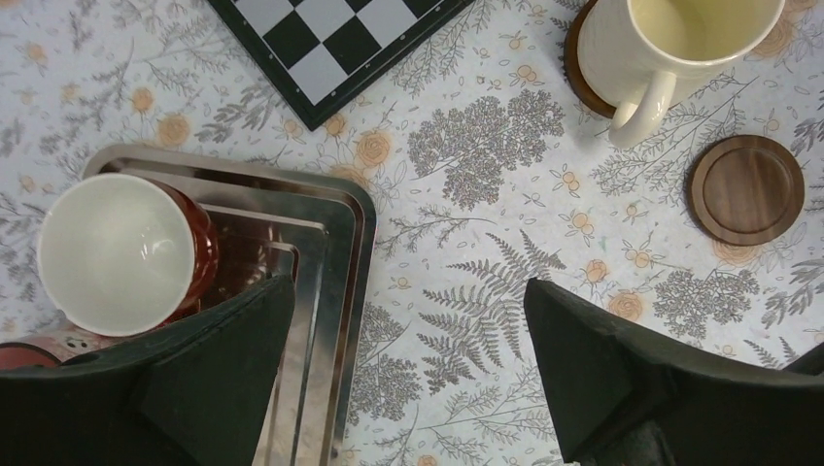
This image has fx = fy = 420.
Q: From the camera's view, which side of the gripper is the white mug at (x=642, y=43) not on, right or left?
A: left
Q: Which side edge, right or left, could the white mug reach only after the longer sideways trip?
A: left
